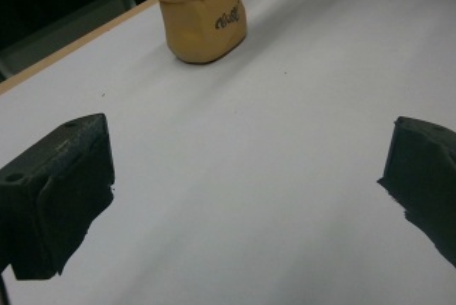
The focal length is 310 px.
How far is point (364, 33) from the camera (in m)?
0.278
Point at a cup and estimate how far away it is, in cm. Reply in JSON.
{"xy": [203, 17], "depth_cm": 26.9}
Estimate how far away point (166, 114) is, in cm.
25.4
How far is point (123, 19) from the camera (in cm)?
49.6
